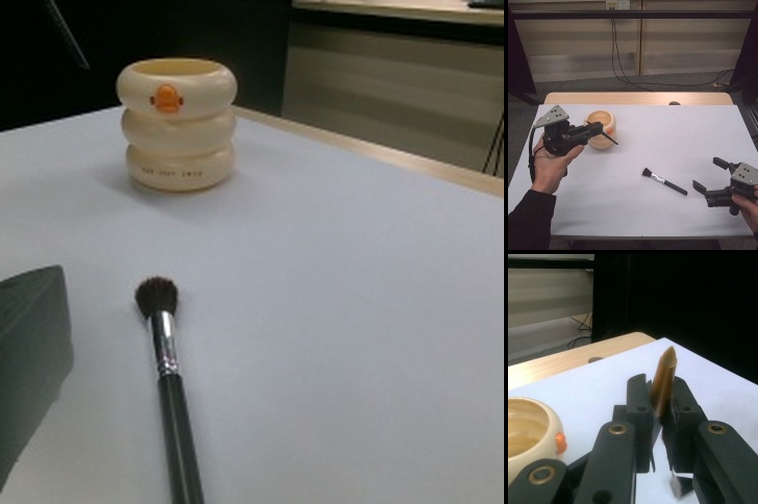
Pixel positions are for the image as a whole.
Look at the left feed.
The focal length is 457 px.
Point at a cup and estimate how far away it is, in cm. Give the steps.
Pixel: (179, 122)
Edges: (122, 124), (233, 124)
Size in the image = 233 - 122 = 111 px
Actual size ~ 9.5 cm
Depth = focal length * actual size / size in the image = 457 * 9.5 / 111 = 39.1 cm
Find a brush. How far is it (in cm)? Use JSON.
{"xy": [167, 389], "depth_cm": 20.6}
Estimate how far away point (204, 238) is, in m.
0.338
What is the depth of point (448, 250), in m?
0.329
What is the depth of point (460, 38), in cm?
102.1
